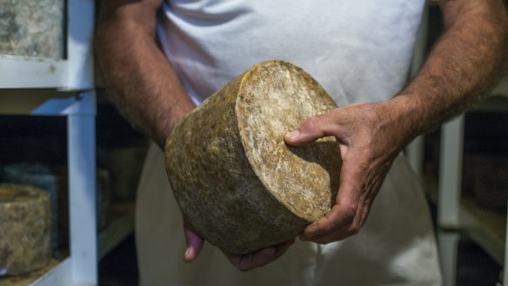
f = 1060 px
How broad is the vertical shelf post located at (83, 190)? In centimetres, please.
3.8

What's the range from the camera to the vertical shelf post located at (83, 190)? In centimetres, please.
154.5

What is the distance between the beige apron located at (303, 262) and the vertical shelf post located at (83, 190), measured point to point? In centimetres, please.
33.8

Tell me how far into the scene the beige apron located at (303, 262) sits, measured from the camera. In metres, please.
1.543

